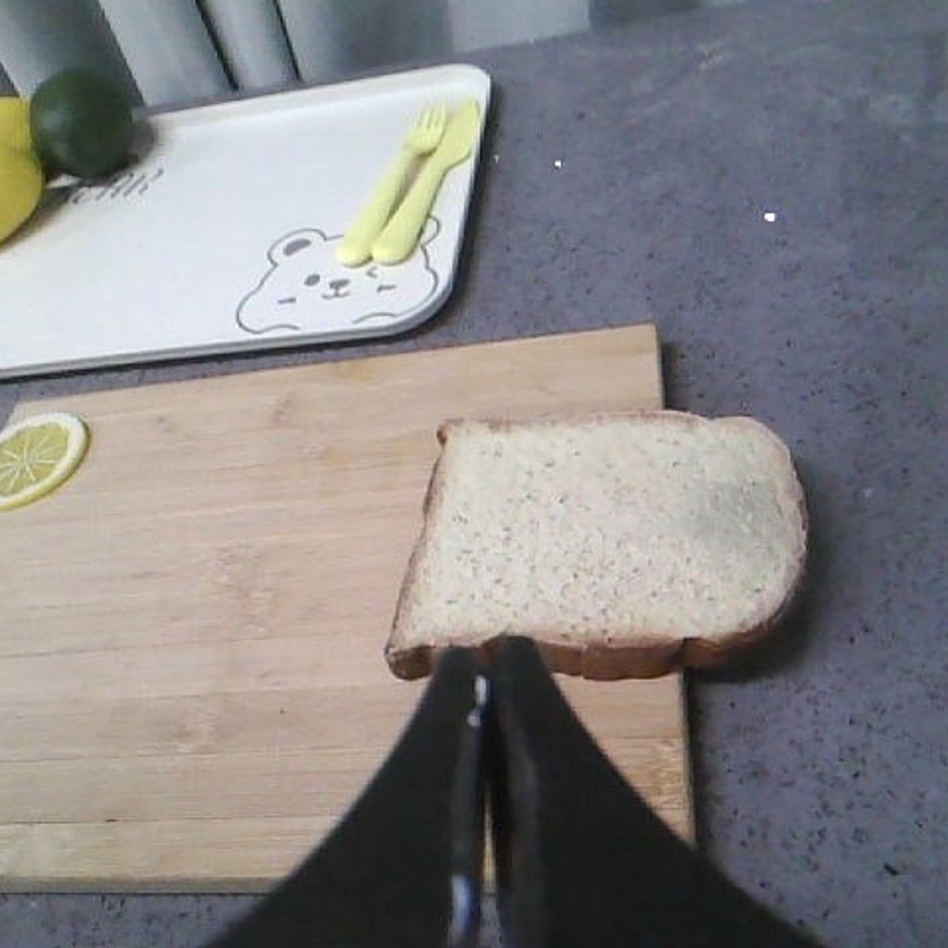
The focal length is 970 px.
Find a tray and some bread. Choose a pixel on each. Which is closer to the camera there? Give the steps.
Tray: at (198, 251), depth ≈ 59.0 cm
Bread: at (632, 542), depth ≈ 33.5 cm
Depths: 33.5 < 59.0
Answer: bread
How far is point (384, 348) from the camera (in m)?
0.49
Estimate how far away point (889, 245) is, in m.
0.46
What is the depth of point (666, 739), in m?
0.30
